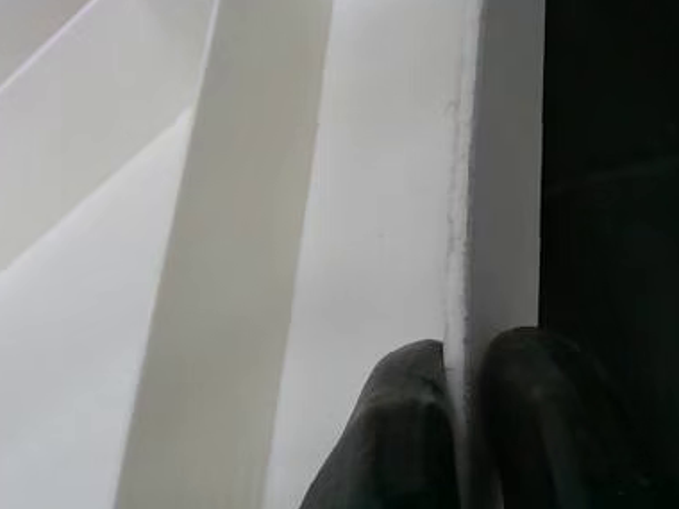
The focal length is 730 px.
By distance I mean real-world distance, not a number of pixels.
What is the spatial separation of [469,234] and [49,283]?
190 mm

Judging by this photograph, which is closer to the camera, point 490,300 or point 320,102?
point 490,300

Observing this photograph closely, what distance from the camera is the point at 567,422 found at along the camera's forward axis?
6.8cm

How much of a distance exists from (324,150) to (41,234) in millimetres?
114

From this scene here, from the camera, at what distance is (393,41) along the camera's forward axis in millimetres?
186

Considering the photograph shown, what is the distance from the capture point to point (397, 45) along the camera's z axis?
7.27 inches

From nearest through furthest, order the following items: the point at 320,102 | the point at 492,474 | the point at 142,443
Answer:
1. the point at 492,474
2. the point at 142,443
3. the point at 320,102

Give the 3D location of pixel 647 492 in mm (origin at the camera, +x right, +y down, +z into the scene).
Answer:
(27, 21, 59)

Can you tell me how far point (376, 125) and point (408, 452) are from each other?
120mm

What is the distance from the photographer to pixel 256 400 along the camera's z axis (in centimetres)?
15.0

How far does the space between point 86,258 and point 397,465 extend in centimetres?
18.6

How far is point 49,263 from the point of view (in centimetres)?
24.5

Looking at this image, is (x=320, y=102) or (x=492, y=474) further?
(x=320, y=102)

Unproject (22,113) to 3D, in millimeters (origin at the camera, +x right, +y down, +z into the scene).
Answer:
(-90, -40, 221)

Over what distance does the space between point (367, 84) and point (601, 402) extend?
0.129 meters

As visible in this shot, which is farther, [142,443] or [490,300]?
[142,443]

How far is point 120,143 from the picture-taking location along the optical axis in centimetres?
22.5

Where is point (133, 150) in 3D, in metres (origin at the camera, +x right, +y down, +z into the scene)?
(-0.061, -0.031, 0.227)

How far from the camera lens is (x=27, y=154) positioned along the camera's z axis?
0.747ft

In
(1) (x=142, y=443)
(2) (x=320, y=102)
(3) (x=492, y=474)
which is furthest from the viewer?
(2) (x=320, y=102)

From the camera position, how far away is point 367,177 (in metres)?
0.171

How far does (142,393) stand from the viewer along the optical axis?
0.131m

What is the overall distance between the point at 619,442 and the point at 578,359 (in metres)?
0.013
